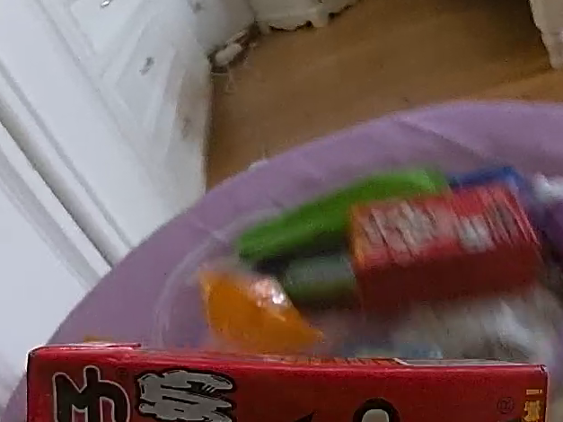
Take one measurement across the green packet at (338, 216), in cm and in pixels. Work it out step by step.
Real size ≈ 14.7 cm
Opposite edges: (242, 258), (442, 173)
Size in the image = √((442 − 242)² + (258 − 173)²) = 217 px
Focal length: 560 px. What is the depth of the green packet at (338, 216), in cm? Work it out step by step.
Distance = focal length × real size ÷ size in the image = 560 × 14.7 ÷ 217 = 37.9 cm
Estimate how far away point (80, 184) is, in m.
0.842
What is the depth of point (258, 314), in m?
0.269
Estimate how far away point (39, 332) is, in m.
0.662
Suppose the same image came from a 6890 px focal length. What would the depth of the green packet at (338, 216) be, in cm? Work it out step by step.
Distance = focal length × real size ÷ size in the image = 6890 × 14.7 ÷ 217 = 466.7 cm
